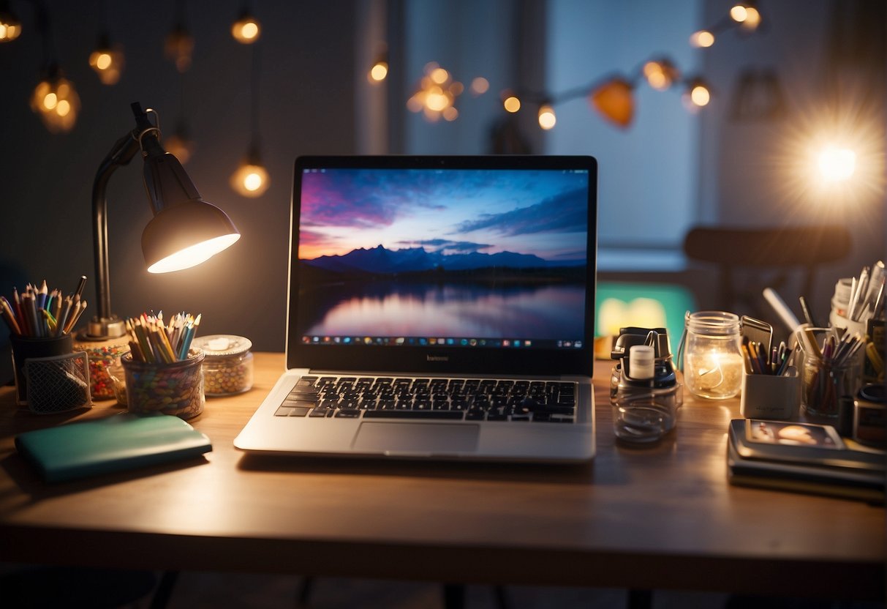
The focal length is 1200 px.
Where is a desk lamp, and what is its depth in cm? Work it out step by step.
Pixel: (169, 224)
Opposite edges: (124, 334), (151, 110)
Size in pixels = √((151 − 124)² + (334 − 110)²) = 226 px
True size ≈ 21.7 cm
Depth = focal length × true size ÷ size in pixels = 1200 × 21.7 ÷ 226 = 115.2 cm
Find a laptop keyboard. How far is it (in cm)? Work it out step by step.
Pixel: (432, 400)
Opposite edges: (286, 397), (573, 400)
Size in pixels = √((573 − 286)² + (400 − 397)²) = 287 px
True size ≈ 27.9 cm
Depth = focal length × true size ÷ size in pixels = 1200 × 27.9 ÷ 287 = 116.7 cm
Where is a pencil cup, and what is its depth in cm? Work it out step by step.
Pixel: (165, 385)
Opposite edges: (126, 384), (202, 387)
Size in pixels = √((202 − 126)² + (387 − 384)²) = 76 px
True size ≈ 7.5 cm
Depth = focal length × true size ÷ size in pixels = 1200 × 7.5 ÷ 76 = 118.4 cm
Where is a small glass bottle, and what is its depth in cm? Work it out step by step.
Pixel: (645, 397)
Opposite edges: (641, 442), (649, 345)
Size in pixels = √((649 − 641)² + (442 − 345)²) = 97 px
True size ≈ 9.2 cm
Depth = focal length × true size ÷ size in pixels = 1200 × 9.2 ÷ 97 = 113.8 cm
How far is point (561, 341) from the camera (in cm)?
123.2
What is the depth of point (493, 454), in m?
1.053
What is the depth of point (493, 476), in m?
1.048
